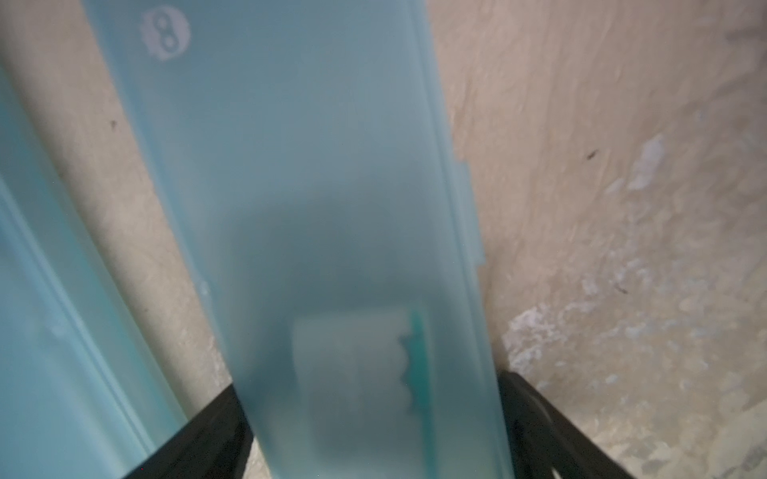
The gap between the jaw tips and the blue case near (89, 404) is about 9.2 centimetres.
